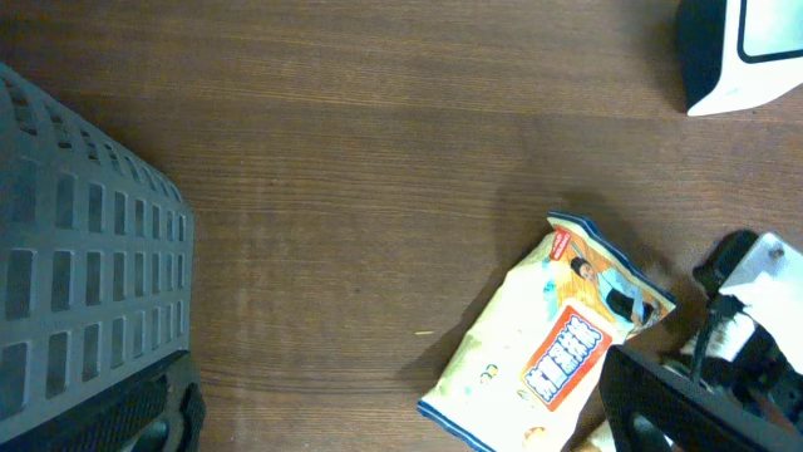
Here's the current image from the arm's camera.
If we only count the gripper's forward direction, how far is the snack bag at (575, 301) from the fingertips? Reply in plain English.
The along-axis distance from the fingertips to the snack bag at (575, 301) works out to 209 mm.
How much space is there between your fingertips and the grey perforated basket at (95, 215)? Reply in plain English.
The gap between the jaw tips and the grey perforated basket is about 191 mm.
do i go right to grab the snack bag at (575, 301)? Return a boolean.
True
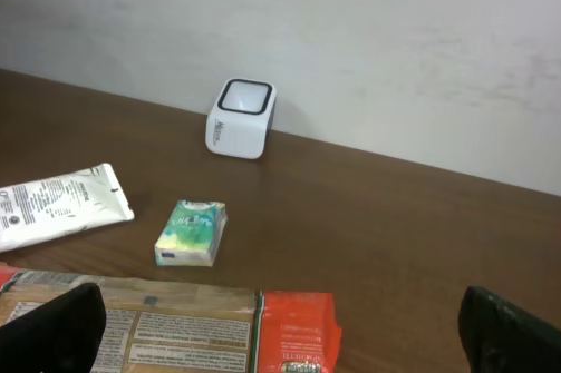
If we only count the gripper's forward direction, how far is the green tissue pack from the fingertips? Reply in plain English.
The along-axis distance from the fingertips to the green tissue pack works out to 206 mm.
do i go right to grab the green tissue pack? Return a boolean.
False
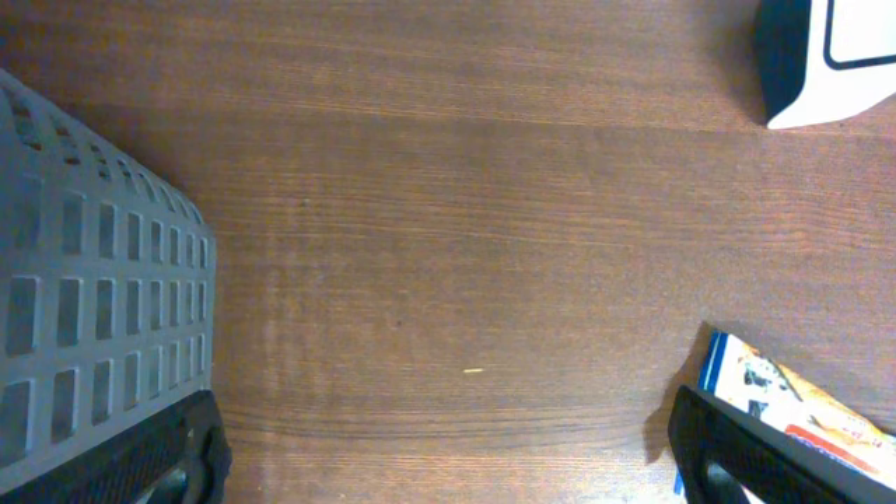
If we only count the gripper's forward direction, how far is the grey perforated basket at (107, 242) from the fingertips? Reply in plain English.
The along-axis distance from the fingertips to the grey perforated basket works out to 112 mm.
do i go right to grab the grey perforated basket? Return a boolean.
False
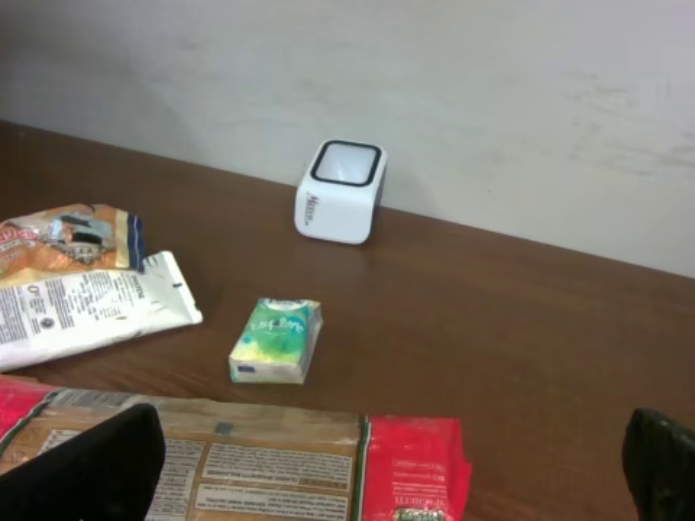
If we only count the gripper's forward direction, how far is the green tissue pack from the fingertips? Reply in plain English.
The along-axis distance from the fingertips to the green tissue pack works out to 204 mm.
do i go right to grab the snack bag at (78, 238)? Return a boolean.
False
